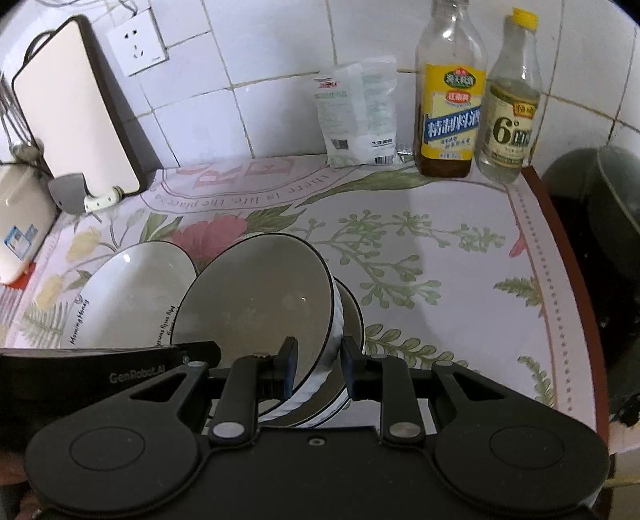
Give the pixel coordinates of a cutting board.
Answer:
(75,107)

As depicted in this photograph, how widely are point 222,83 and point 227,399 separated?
16.95 inches

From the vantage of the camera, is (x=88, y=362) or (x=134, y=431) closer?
(x=134, y=431)

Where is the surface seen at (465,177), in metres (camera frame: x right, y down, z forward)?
(0.208, -0.140, 0.363)

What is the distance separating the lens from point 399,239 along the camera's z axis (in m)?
0.321

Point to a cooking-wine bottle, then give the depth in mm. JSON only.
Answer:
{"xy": [447, 104], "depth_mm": 277}

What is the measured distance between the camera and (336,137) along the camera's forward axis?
35.8 cm

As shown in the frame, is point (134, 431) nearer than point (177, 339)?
Yes

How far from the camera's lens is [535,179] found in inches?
13.61

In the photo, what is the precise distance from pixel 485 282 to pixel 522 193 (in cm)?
17.8

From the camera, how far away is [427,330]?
0.853ft

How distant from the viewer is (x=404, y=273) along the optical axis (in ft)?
0.975

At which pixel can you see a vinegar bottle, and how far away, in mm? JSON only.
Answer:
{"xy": [512, 104], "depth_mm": 253}

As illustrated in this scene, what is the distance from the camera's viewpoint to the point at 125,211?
44.1 cm

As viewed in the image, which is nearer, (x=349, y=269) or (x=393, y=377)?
(x=393, y=377)

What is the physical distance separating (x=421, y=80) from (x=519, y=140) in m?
0.145

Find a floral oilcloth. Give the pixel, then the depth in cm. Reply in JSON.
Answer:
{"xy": [439, 256], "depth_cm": 30.2}

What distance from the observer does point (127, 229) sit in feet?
1.358

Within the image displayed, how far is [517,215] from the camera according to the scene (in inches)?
12.52

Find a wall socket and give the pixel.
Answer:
[135,47]

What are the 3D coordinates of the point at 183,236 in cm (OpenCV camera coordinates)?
(-18.3, -5.7, 37.7)

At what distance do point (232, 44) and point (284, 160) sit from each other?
20.2 centimetres
